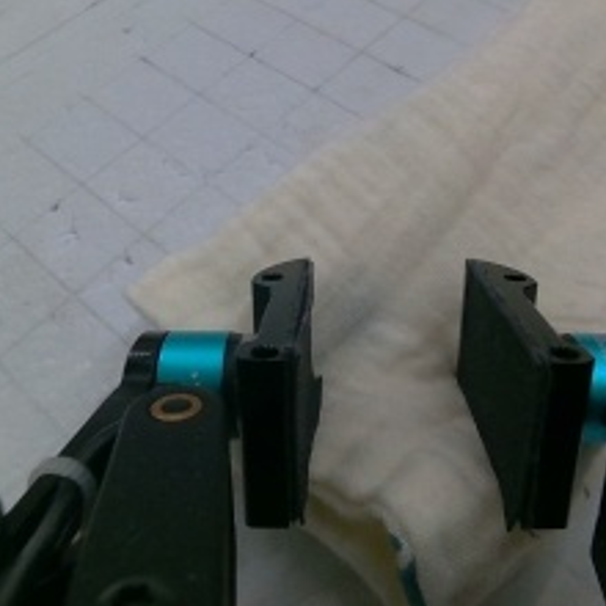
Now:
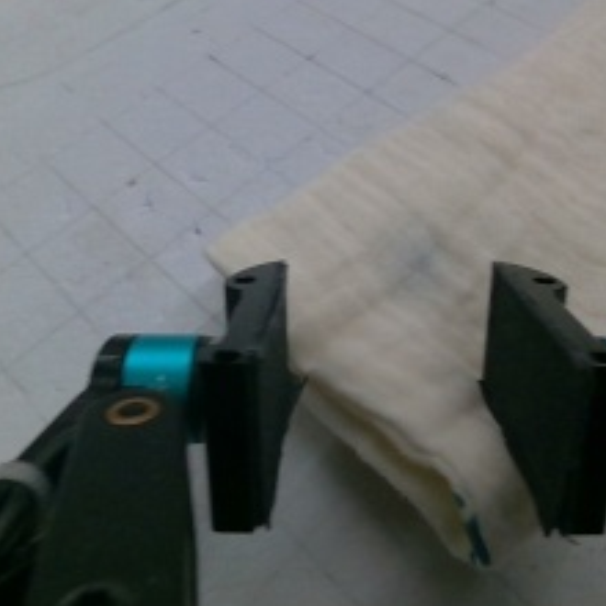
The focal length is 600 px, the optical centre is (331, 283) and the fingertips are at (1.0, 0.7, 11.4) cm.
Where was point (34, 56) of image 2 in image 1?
out of view
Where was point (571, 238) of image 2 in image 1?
[547, 244]
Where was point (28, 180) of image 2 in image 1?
out of view
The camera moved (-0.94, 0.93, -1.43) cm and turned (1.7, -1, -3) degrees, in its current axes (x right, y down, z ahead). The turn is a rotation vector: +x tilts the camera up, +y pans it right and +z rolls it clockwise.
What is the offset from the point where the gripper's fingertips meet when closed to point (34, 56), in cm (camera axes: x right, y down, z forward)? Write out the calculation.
In image 1: out of view, so can't triangulate
Depth by eye ≈ 18.7 cm
Right of the camera = (x - centre x) · depth / focal length = (34 - 331) · 18.7 / 600 = -9.3 cm
Down from the camera = (y - centre y) · depth / focal length = (56 - 283) · 18.7 / 600 = -7.1 cm
From the fingertips = (right, down, depth) - fingertips = (-9.3, -7.1, 18.7) - (1.0, 0.7, 11.4) = (-10.3, -7.8, 7.3) cm
Between the fingers? no
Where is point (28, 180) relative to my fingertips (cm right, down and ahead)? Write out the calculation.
In image 1: out of view, so can't triangulate
Depth by eye ≈ 15.7 cm
Right of the camera = (x - centre x) · depth / focal length = (28 - 331) · 15.7 / 600 = -7.9 cm
Down from the camera = (y - centre y) · depth / focal length = (180 - 283) · 15.7 / 600 = -2.7 cm
From the fingertips = (right, down, depth) - fingertips = (-7.9, -2.7, 15.7) - (1.0, 0.7, 11.4) = (-8.9, -3.4, 4.3) cm
Between the fingers? no
